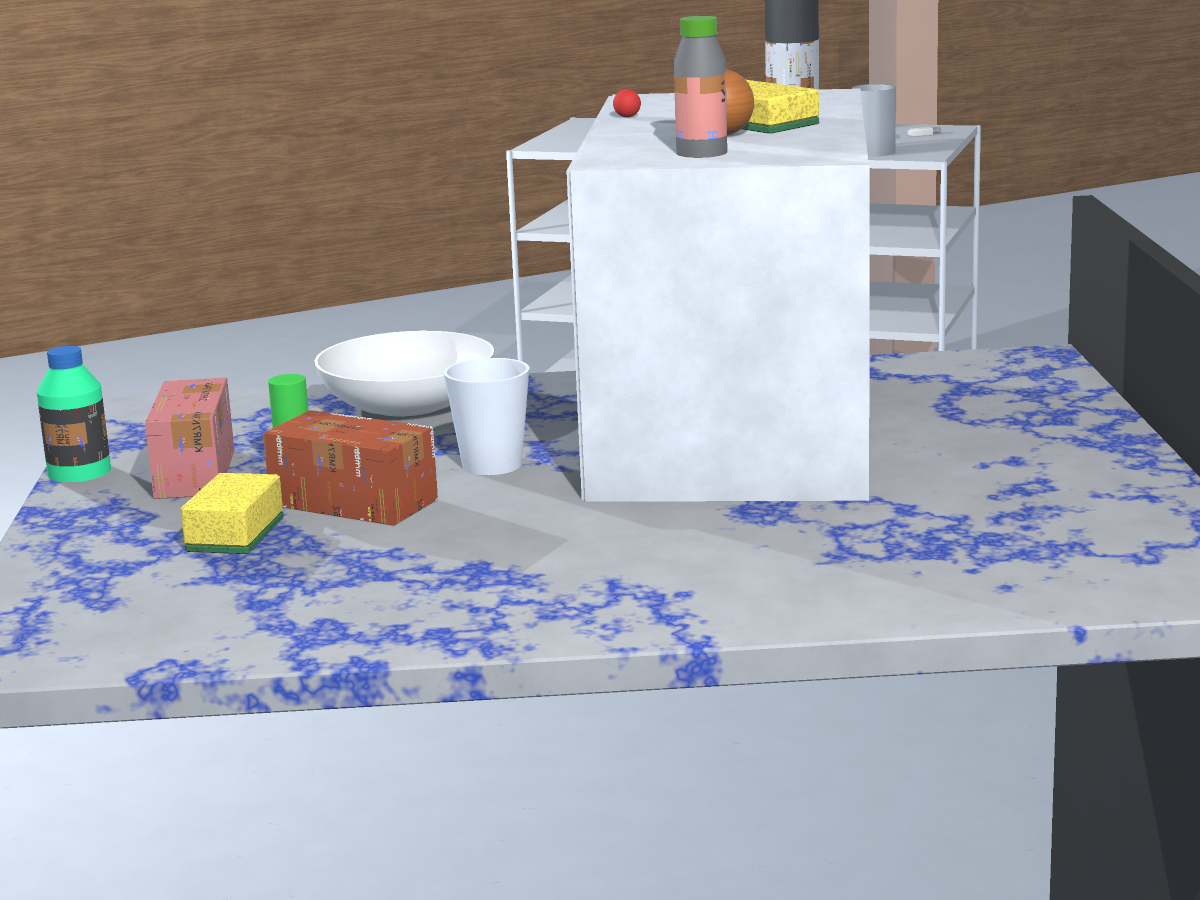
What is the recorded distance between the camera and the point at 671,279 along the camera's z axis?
5.616 feet

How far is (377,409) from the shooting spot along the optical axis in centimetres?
200.1

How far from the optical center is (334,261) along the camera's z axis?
17.299 ft

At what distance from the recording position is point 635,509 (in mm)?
1760

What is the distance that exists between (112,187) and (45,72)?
12.23 inches

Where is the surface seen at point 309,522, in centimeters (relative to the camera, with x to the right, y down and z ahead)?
(-24.5, 6.1, 176.2)

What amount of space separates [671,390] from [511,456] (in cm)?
18.8

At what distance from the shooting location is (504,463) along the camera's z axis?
1.85 meters

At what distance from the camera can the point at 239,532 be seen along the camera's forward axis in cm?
169.2

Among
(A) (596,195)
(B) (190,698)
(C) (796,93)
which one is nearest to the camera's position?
(B) (190,698)

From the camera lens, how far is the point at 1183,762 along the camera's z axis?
1868 mm

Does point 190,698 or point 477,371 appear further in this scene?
point 477,371

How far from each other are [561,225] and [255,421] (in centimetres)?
155.7

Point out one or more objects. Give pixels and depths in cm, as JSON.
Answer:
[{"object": "ball", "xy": [626, 103], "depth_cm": 190.3}, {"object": "sponge", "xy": [232, 513], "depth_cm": 168.8}]

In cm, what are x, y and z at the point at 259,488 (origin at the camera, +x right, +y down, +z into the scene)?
(-28.2, 3.2, 173.1)

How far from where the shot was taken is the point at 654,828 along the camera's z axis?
8.884ft

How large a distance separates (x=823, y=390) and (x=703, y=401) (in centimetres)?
10.0
